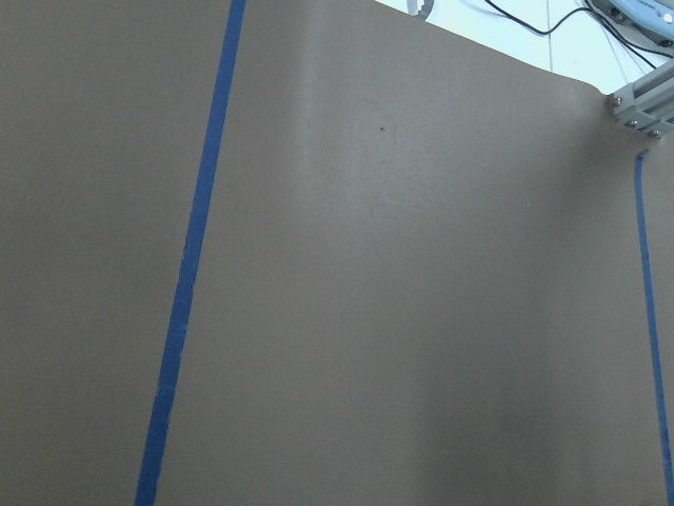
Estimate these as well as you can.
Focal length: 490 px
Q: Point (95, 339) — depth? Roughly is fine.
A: Maybe 26 centimeters.
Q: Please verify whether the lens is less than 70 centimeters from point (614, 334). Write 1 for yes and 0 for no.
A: 1
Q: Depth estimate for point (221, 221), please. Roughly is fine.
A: It's 31 centimeters away.
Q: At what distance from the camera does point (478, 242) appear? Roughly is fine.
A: Looks like 38 centimeters.
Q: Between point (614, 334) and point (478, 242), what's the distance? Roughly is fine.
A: Just about 15 centimeters.
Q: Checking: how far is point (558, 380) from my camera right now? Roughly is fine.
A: About 38 centimeters from the camera.
